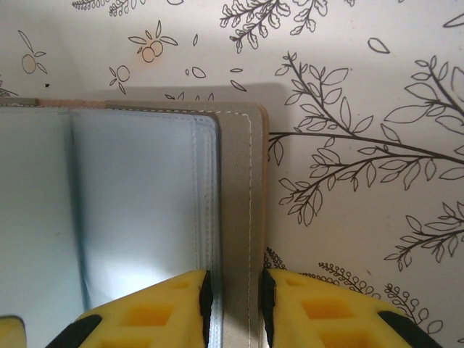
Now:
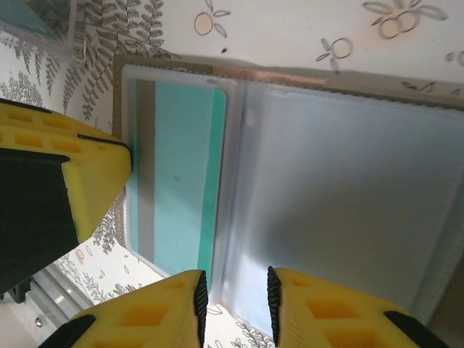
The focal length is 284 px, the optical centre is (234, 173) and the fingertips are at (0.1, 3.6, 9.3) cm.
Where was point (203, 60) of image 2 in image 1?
[33, 95]
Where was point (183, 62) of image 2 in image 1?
[19, 99]
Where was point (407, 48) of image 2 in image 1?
[162, 69]
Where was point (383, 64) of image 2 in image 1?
[150, 83]
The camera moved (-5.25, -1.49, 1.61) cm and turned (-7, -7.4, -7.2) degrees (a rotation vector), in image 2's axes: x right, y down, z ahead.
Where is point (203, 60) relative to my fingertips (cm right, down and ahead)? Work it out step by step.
In image 1: (33, 95)
Lens distortion: small
With the camera's turn undone = (33, 95) rotated by (7, 7.4, 7.2) degrees = (89, 42)
Shift in x = 89 - 203 = -114 px
Pixels from centre = 89 - 234 = -145 px
Depth = (focal length · move right - pixels from centre · move ahead) / shift = (284 · (-5.25) - (-145) · 1.61) / (-114) = (-1491 - (-233.45)) / (-114) = -1257.55 / (-114) = 11.0 cm
Right of the camera = (x - centre x) · depth / focal length = (203 - 234) · 11.0 / 284 = -1.2 cm
Down from the camera = (y - centre y) · depth / focal length = (60 - 173) · 11.0 / 284 = -4.4 cm
From the fingertips = (right, down, depth) - fingertips = (-1.2, -4.4, 11.0) - (0.1, 3.6, 9.3) = (-1.3, -8.0, 1.7) cm
Would closing now pinch that exact spot? no
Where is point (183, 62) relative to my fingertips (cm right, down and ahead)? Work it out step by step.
In image 1: (19, 99)
Lens distortion: small
With the camera's turn undone = (19, 99) rotated by (7, 7.4, 7.2) degrees = (76, 45)
Shift in x = 76 - 183 = -107 px
Pixels from centre = 76 - 234 = -158 px
Depth = (focal length · move right - pixels from centre · move ahead) / shift = (284 · (-5.25) - (-158) · 1.61) / (-107) = (-1491 - (-254.38)) / (-107) = -1236.62 / (-107) = 11.6 cm
Right of the camera = (x - centre x) · depth / focal length = (183 - 234) · 11.6 / 284 = -2.1 cm
Down from the camera = (y - centre y) · depth / focal length = (62 - 173) · 11.6 / 284 = -4.5 cm
From the fingertips = (right, down, depth) - fingertips = (-2.1, -4.5, 11.6) - (0.1, 3.6, 9.3) = (-2.2, -8.1, 2.3) cm
Would closing now pinch that exact spot? no
